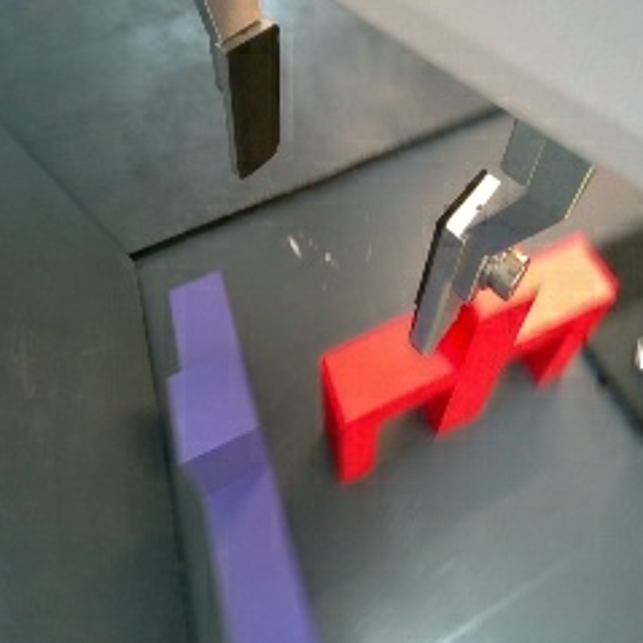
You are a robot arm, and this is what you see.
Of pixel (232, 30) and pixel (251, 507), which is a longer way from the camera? pixel (251, 507)
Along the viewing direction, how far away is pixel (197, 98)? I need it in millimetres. 319
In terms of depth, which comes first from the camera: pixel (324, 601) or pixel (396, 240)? pixel (324, 601)
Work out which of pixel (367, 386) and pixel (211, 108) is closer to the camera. pixel (367, 386)
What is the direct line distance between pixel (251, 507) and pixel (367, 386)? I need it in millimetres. 68
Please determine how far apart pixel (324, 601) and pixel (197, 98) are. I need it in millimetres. 277
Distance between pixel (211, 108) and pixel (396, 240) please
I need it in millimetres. 164
